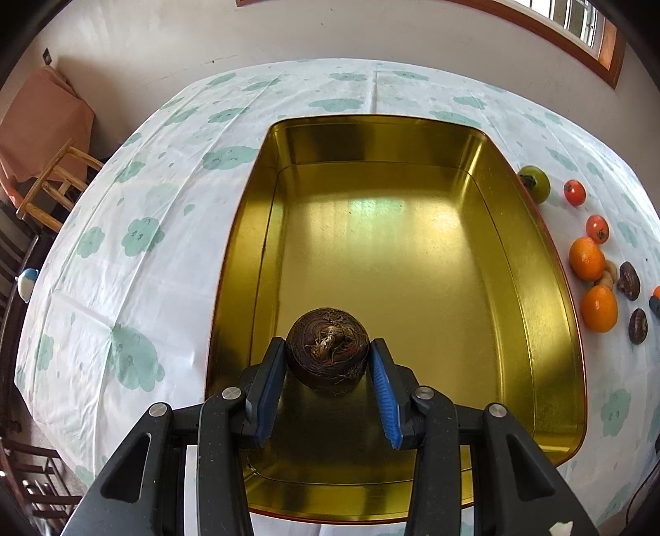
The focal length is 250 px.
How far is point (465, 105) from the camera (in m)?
0.28
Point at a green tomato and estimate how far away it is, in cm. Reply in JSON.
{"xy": [537, 183], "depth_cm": 15.7}
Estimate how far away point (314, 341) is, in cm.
10.8
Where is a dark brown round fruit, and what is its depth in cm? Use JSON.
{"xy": [326, 341], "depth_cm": 10.6}
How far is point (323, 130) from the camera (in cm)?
17.3
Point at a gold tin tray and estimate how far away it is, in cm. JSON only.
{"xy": [406, 224], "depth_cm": 17.3}
